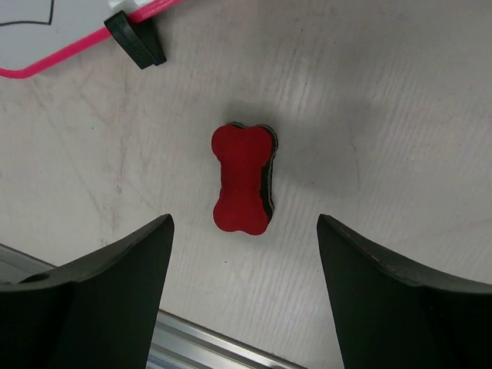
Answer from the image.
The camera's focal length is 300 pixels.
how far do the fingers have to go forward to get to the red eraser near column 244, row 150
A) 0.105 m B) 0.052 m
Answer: B
